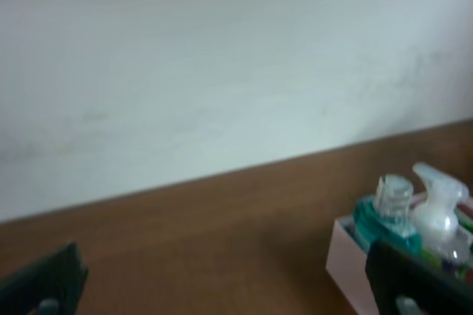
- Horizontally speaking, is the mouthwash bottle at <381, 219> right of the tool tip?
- Yes.
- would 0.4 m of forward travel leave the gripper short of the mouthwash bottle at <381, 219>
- No.
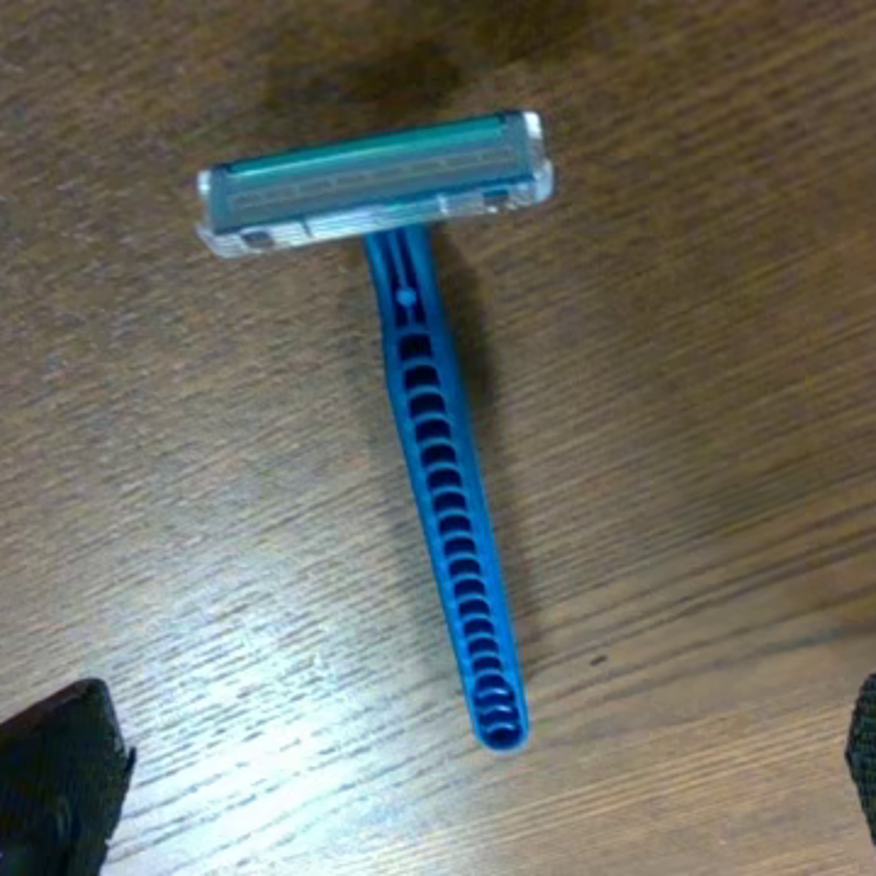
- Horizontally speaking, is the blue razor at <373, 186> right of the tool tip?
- No.
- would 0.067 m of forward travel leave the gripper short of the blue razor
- No.
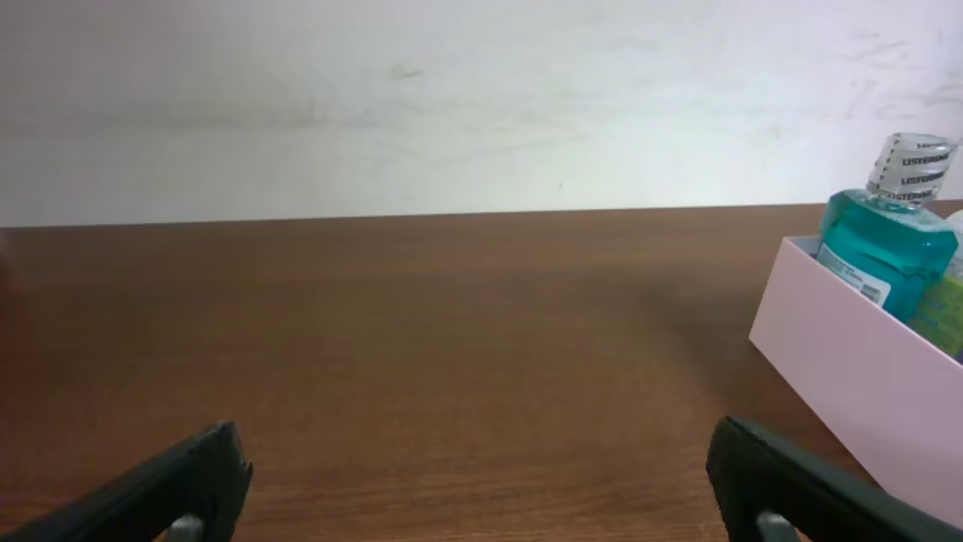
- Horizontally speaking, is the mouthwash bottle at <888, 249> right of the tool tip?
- Yes.
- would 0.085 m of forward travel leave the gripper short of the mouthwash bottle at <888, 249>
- Yes.
